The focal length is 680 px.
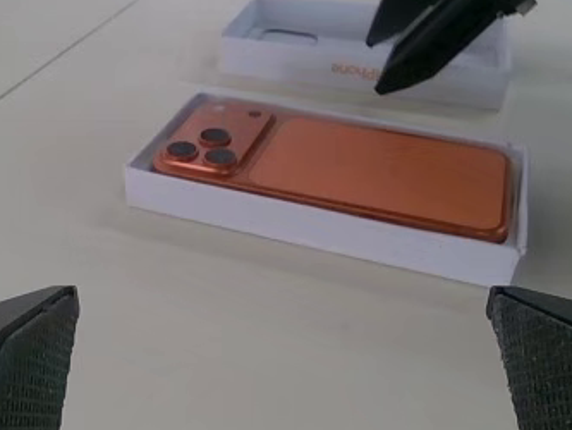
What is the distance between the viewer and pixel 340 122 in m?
0.359

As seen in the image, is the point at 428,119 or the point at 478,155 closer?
the point at 478,155

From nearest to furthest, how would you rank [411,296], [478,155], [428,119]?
[411,296] → [478,155] → [428,119]

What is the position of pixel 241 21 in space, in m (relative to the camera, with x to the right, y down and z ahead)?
(-0.032, -0.137, 0.488)

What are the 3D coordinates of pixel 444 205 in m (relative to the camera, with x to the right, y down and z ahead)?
(0.066, -0.004, 0.298)

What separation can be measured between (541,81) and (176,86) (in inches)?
9.39

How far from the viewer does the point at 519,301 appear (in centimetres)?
9.5

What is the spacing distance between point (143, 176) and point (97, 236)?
35mm

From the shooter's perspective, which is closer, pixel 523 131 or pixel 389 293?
pixel 389 293

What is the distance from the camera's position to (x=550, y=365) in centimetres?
8.8

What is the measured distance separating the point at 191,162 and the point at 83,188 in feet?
0.201

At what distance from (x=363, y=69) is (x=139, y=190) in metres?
0.184

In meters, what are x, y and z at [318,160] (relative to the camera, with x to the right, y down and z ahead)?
(0.015, -0.025, 0.324)

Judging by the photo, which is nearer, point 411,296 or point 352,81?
point 411,296

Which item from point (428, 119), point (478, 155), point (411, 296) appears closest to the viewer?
point (411, 296)

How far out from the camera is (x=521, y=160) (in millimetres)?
337

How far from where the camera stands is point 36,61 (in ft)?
1.501

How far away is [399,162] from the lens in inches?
12.86

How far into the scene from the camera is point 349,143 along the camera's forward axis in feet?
1.117

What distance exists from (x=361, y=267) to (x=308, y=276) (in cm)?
2.4

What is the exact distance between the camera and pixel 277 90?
436 mm

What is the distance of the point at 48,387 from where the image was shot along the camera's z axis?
0.283 feet

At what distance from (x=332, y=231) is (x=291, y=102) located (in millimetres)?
150
